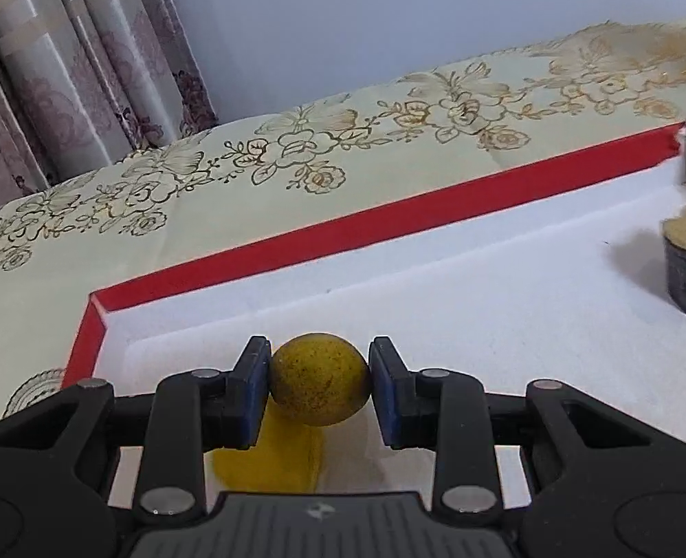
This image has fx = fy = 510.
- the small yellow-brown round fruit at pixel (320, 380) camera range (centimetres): 13.5
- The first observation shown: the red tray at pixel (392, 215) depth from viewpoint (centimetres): 22.4
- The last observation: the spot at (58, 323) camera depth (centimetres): 27.2
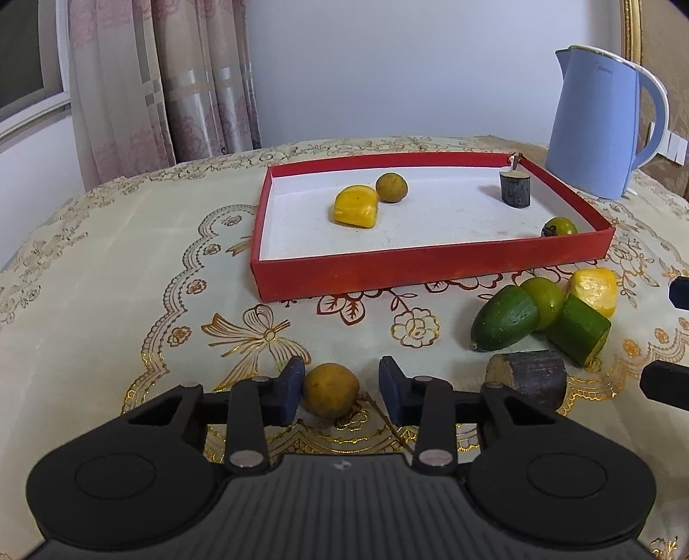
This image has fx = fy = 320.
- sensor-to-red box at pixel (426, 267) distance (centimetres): 21.0
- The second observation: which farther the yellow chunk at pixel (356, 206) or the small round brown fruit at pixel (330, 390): yellow chunk
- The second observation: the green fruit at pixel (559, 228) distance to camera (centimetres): 22.1
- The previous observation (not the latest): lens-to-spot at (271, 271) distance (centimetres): 23.1
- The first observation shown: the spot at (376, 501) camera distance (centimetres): 6.4
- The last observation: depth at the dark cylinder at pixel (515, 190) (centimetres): 29.6
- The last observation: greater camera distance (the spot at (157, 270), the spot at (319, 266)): spot at (157, 270)
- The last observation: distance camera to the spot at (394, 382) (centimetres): 10.9
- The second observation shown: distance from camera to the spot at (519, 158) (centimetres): 35.0
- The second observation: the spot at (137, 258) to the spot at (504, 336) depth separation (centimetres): 10.8
